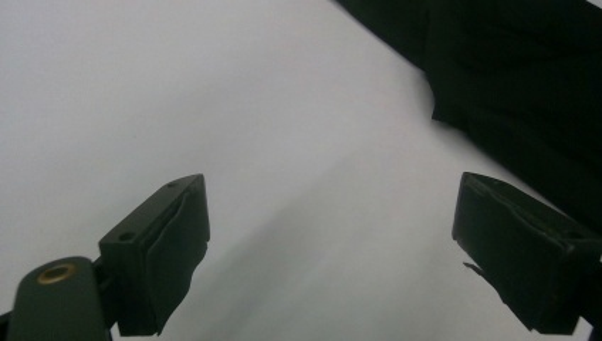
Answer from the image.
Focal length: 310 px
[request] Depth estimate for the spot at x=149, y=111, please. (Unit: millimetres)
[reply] 163 millimetres
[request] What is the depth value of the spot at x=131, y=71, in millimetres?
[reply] 175 millimetres
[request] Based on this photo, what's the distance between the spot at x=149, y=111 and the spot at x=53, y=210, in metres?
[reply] 0.064 metres
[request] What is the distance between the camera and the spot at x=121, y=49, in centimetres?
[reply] 18.2 centimetres
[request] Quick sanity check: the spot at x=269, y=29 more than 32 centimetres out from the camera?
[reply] Nope
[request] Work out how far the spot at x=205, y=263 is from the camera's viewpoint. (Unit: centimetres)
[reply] 13.0 centimetres
